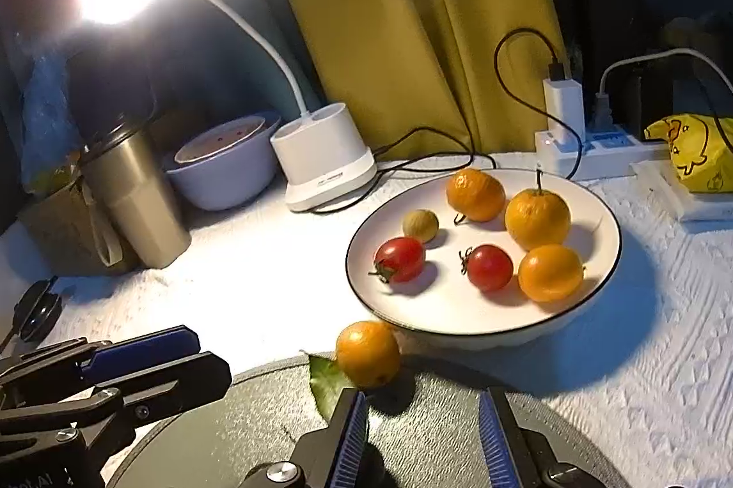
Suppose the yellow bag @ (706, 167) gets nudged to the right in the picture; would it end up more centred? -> no
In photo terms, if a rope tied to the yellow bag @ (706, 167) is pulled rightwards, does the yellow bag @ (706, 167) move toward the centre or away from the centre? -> away from the centre
